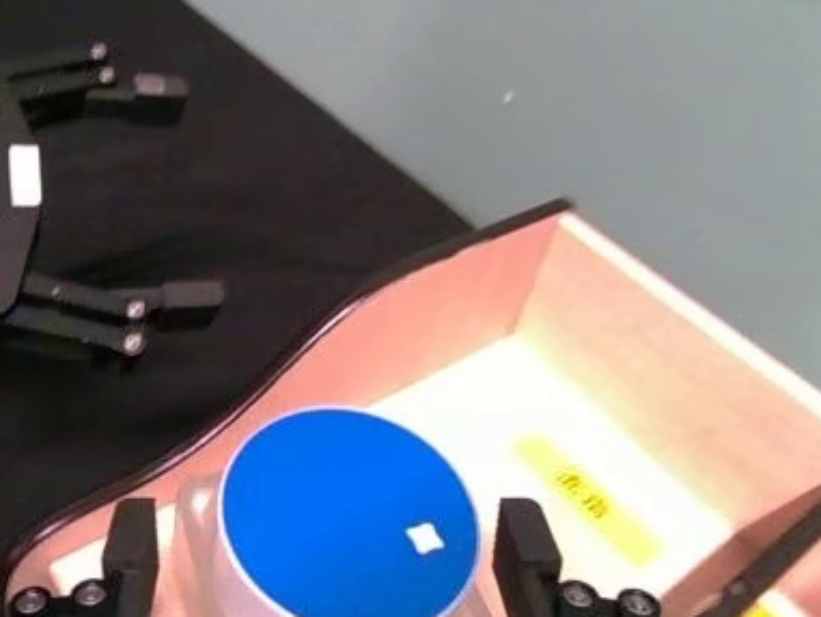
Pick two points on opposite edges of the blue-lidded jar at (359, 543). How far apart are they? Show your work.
Real span ≈ 4.7 cm
Edges: (214, 543), (479, 543)
Apparent span = 479 - 214 = 265 px
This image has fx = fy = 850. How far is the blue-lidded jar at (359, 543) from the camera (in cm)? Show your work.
Distance from the camera = focal length · real span / apparent span = 850 · 4.7 / 265 = 15.1 cm
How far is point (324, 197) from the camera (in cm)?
49.8
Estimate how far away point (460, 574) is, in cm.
14.7
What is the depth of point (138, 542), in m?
0.150
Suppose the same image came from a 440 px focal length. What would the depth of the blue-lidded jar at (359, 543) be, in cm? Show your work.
Distance from the camera = focal length · real span / apparent span = 440 · 4.7 / 265 = 7.8 cm
